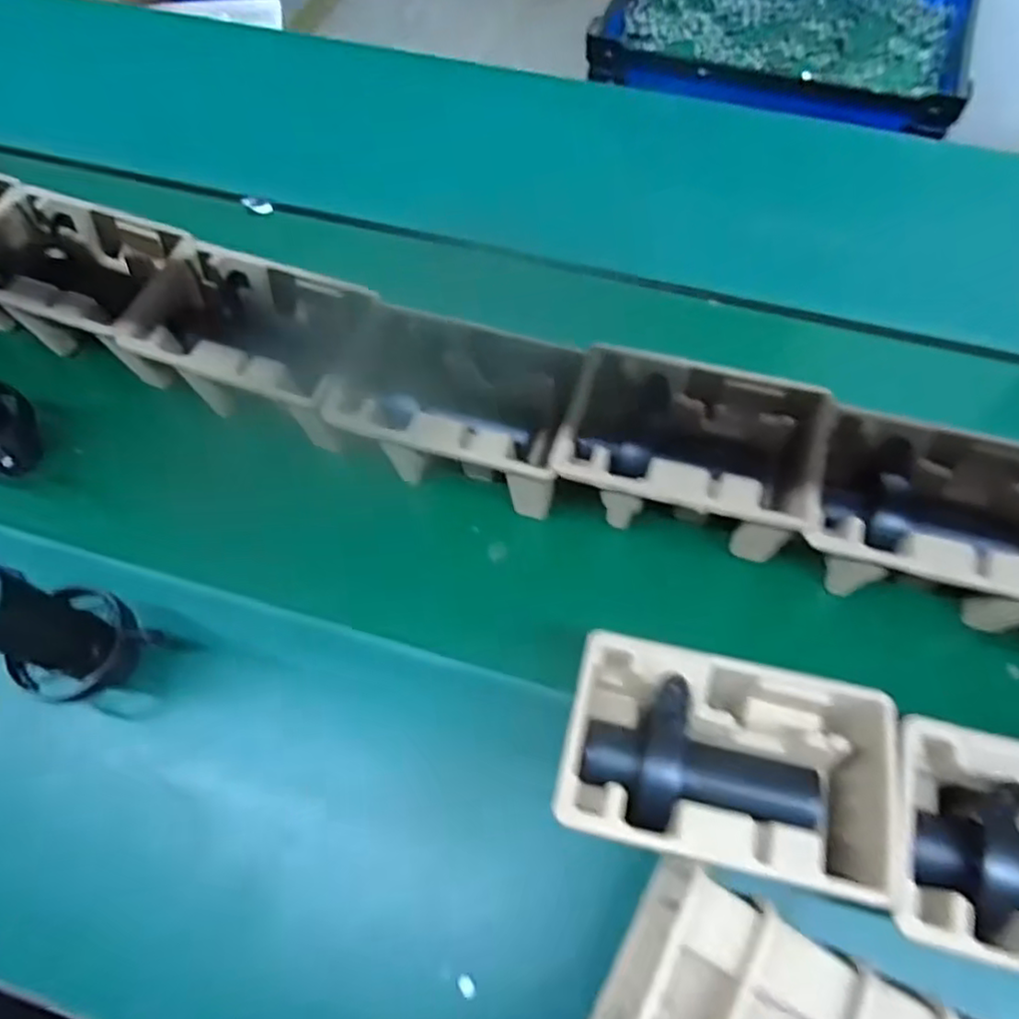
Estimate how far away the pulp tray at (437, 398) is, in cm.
65.1
